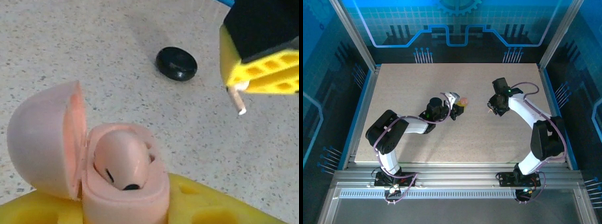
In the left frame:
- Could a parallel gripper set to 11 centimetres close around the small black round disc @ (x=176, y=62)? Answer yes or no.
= Yes.
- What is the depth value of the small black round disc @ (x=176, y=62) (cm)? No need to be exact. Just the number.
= 35
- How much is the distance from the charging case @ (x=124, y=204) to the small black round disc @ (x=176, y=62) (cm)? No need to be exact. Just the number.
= 30
